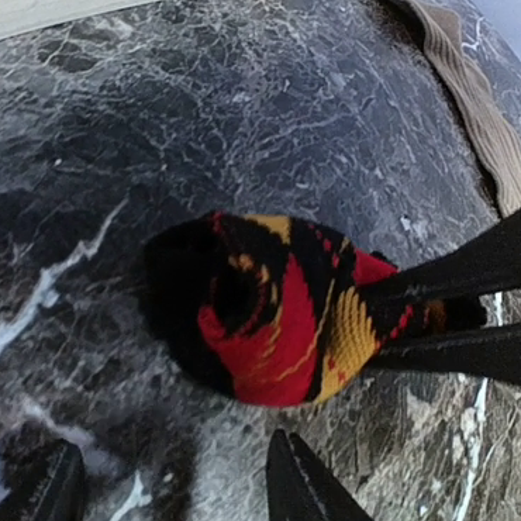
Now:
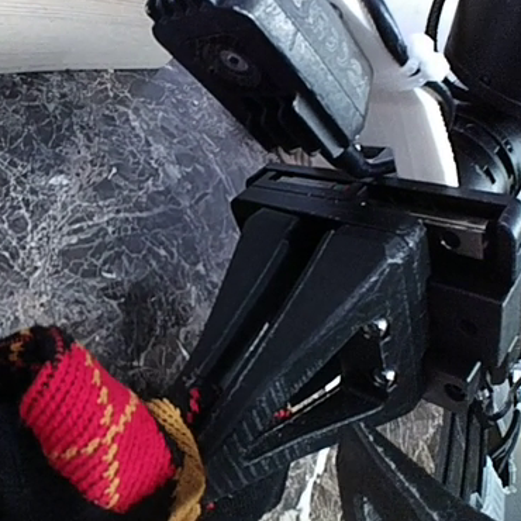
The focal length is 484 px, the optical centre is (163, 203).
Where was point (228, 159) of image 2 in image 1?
[383, 63]
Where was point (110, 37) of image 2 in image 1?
out of view
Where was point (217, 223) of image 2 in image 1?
[385, 127]
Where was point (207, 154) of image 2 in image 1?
[364, 59]
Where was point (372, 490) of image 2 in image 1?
on the gripper
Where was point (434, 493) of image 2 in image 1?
on the gripper
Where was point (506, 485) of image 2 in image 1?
out of view
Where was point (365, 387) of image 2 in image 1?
moved
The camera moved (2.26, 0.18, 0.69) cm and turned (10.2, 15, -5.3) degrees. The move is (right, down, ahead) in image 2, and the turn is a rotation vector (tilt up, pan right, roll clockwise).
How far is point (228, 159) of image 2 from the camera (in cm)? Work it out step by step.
Match in image 1: (383, 63)
Lens distortion: too large to triangulate
Depth ≈ 27.6 cm
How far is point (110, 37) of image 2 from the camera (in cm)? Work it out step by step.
Match in image 1: out of view, so can't triangulate
Depth ≈ 21.6 cm
